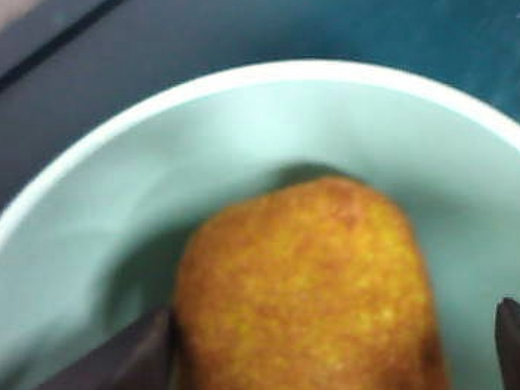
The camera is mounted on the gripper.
(1) What is the full left/right, up/down, forward/back move of the jaws toward the bowl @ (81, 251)?
Solution: Left by 5.0 centimeters, up by 0.9 centimeters, forward by 0.9 centimeters.
